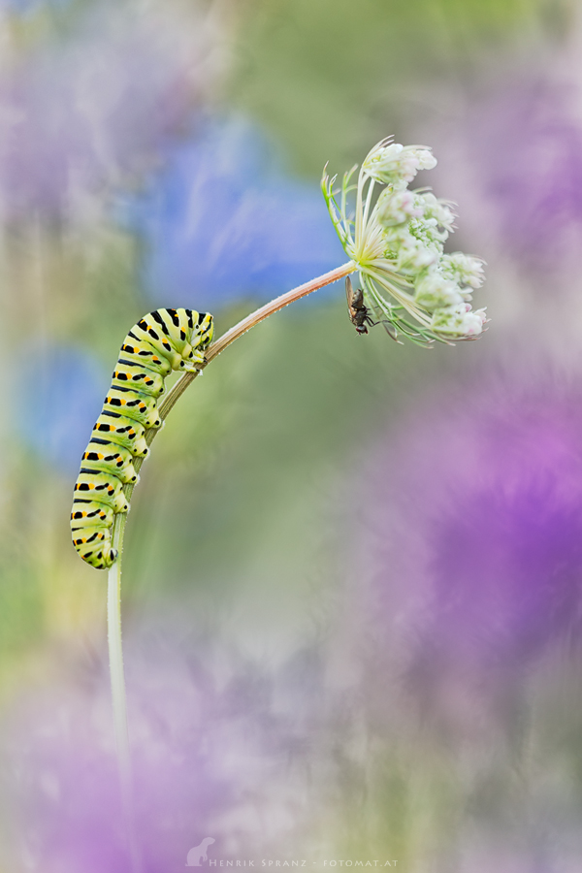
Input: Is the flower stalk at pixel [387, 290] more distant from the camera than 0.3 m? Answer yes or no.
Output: no
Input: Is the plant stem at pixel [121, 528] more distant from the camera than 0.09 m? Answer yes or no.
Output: yes
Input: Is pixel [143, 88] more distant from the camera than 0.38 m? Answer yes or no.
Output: no
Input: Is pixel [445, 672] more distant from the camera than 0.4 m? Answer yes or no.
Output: no
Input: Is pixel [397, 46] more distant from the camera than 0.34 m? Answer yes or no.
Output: no
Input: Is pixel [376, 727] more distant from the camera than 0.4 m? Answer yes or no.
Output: no
